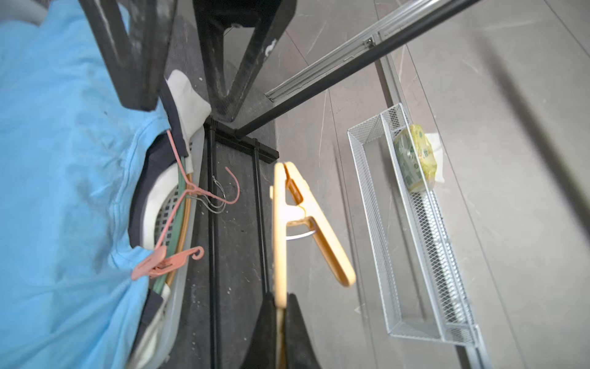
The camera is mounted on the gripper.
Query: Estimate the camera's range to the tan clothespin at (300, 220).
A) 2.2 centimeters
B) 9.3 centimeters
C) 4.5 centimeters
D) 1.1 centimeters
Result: B
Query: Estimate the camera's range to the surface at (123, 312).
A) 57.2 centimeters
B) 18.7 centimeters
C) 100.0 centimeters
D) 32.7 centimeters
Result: B
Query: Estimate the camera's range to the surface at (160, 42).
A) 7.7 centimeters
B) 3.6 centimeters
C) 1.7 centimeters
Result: A
